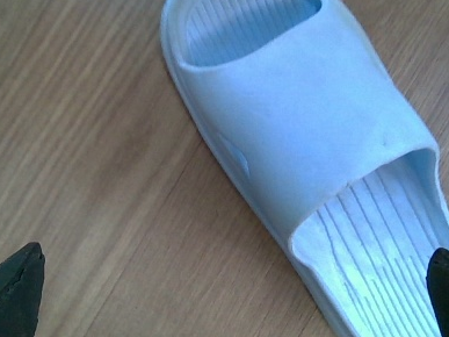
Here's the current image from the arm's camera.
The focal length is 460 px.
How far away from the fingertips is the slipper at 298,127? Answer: The gap is 10.3 centimeters.
